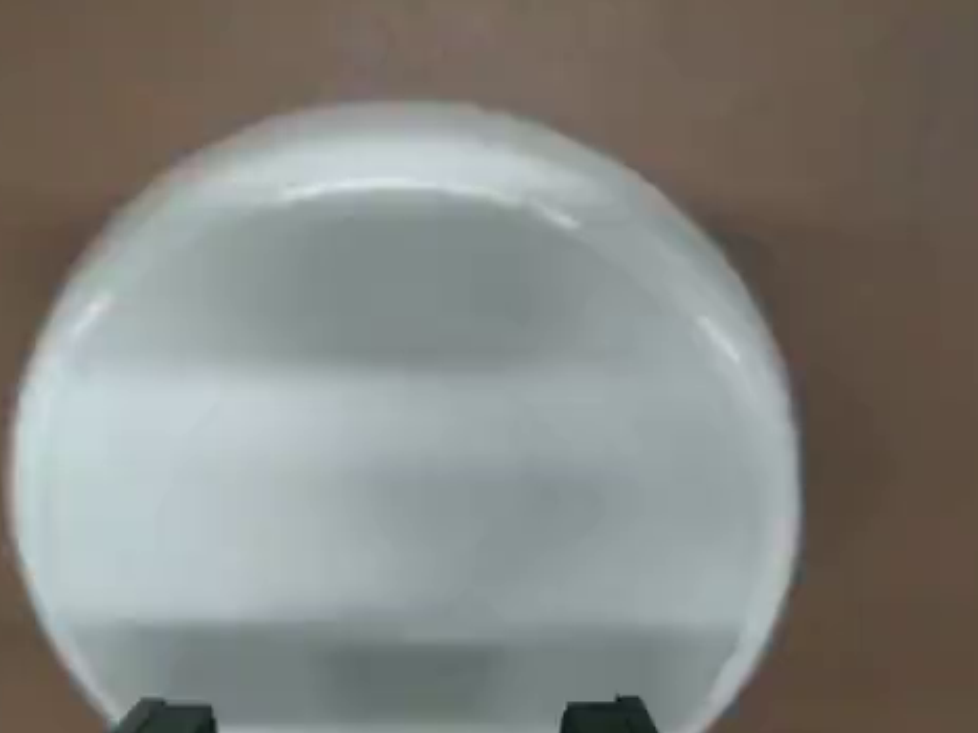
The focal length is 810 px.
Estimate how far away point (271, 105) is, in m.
0.168
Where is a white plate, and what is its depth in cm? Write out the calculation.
Location: (409, 472)
Edge pixels: (9, 476), (798, 476)
Span in the image = 798 − 9 = 789 px
Physical span ≈ 16.4 cm
Depth = focal length × physical span / span in the image = 810 × 16.4 / 789 = 16.8 cm
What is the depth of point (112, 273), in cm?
15.3
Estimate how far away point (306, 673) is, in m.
0.181
